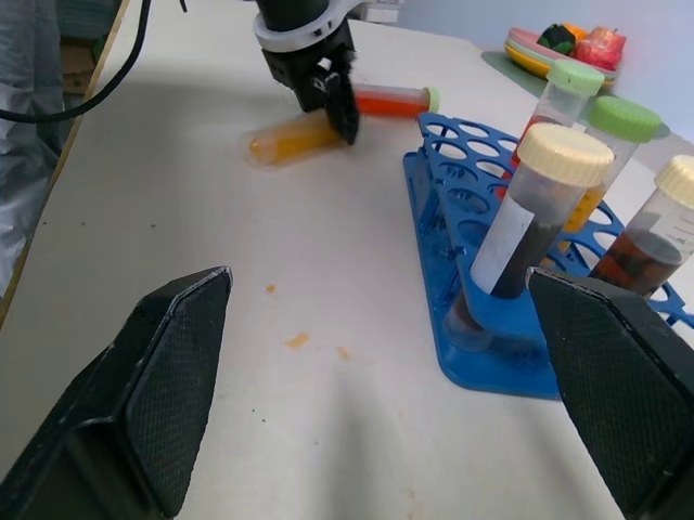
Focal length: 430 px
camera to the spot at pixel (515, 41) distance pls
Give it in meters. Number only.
0.747
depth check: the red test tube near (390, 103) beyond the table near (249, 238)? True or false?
True.
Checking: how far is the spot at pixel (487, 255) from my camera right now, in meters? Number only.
0.204
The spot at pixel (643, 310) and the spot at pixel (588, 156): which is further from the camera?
spot at pixel (588, 156)
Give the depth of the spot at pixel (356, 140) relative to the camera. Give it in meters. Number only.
0.395
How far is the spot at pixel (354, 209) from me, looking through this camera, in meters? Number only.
0.312
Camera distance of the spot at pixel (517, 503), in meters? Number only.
0.174
